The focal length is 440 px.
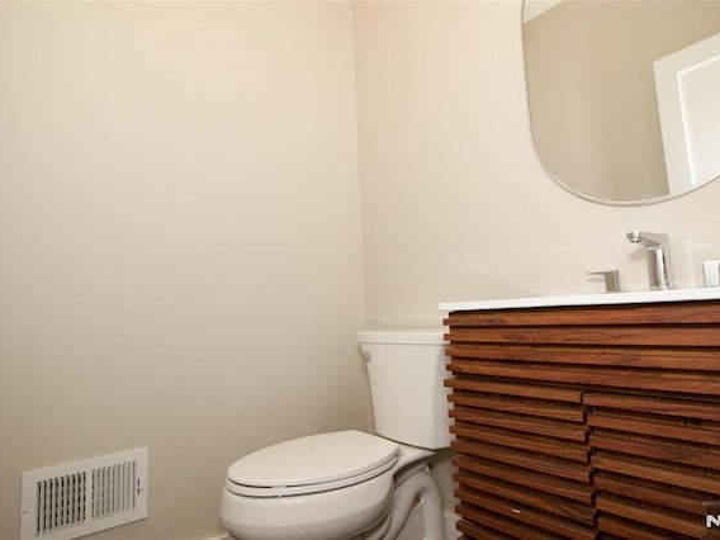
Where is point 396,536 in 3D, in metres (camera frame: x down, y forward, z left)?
(0.78, 1.27, -0.11)

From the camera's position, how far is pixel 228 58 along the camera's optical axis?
160 cm

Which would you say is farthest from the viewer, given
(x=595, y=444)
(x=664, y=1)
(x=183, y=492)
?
(x=183, y=492)

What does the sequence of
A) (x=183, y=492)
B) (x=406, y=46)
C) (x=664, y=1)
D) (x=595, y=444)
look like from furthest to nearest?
(x=406, y=46) > (x=183, y=492) > (x=664, y=1) > (x=595, y=444)

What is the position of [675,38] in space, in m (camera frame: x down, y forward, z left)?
(-0.57, 1.04, -0.78)

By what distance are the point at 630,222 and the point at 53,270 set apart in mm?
1521

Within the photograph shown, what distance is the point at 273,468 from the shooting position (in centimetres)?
107

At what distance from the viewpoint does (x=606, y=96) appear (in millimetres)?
1163

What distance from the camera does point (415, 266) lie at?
5.40ft

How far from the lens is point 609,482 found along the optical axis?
0.80m

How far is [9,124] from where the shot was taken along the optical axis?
119cm

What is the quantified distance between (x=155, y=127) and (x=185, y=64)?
0.26 m

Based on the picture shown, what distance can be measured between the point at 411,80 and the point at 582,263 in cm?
99

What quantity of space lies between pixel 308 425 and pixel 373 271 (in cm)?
65

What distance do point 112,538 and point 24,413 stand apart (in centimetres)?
42

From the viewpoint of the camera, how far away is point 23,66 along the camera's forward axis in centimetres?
122

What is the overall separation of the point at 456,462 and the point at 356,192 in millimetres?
1201

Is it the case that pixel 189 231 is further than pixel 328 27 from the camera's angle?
No

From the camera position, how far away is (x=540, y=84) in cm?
129

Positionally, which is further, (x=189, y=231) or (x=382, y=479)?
(x=189, y=231)

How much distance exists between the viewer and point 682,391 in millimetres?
718

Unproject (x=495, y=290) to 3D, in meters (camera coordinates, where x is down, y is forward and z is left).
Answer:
(0.07, 1.35, -0.42)

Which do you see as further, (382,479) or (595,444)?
(382,479)
